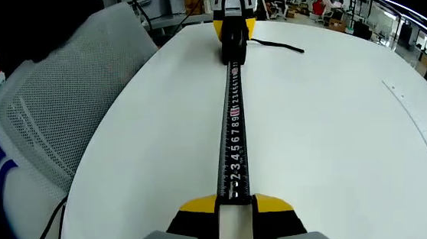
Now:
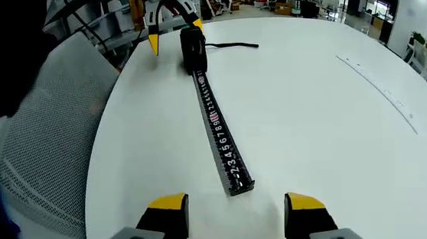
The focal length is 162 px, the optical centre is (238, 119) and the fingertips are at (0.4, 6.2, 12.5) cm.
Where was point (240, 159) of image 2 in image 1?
[246, 165]
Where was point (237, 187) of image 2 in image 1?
[229, 197]
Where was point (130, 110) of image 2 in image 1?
[156, 88]
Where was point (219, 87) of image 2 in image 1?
[252, 84]
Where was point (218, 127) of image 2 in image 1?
[235, 124]
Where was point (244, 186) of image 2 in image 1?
[239, 198]
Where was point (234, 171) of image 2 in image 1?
[235, 177]
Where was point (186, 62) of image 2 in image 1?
[223, 50]
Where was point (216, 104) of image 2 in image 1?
[241, 98]
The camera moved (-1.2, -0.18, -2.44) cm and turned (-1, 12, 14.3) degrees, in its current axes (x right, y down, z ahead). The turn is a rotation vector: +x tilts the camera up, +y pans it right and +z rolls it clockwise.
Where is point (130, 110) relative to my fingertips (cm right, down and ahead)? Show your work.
Match in image 1: (156, 88)
Lens distortion: too large to triangulate
Estimated depth: about 23.4 cm
Right of the camera: about -18.6 cm
Down from the camera: about -1.6 cm
From the fingertips = (right, down, depth) - fingertips = (-18.6, -1.6, 23.4) - (0.4, 6.2, 12.5) = (-19.0, -7.8, 10.9) cm
Between the fingers? no
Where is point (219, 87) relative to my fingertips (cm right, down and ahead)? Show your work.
Match in image 1: (252, 84)
Lens distortion: small
With the camera's turn undone = (252, 84) rotated by (1, -12, -14.3) degrees = (209, 83)
Shift in x = 209 - 219 = -10 px
Pixels from centre = 209 - 238 = -29 px
Depth = (focal length * move right - pixels from centre * move ahead) / shift = (162 * (-1.2) - (-29) * (-2.44)) / (-10) = (-194.4 - 70.76) / (-10) = -265.16 / (-10) = 26.5 cm
Right of the camera: about -3.3 cm
Down from the camera: about -5.3 cm
From the fingertips = (right, down, depth) - fingertips = (-3.3, -5.3, 26.5) - (0.4, 6.2, 12.5) = (-3.7, -11.5, 14.0) cm
Between the fingers? no
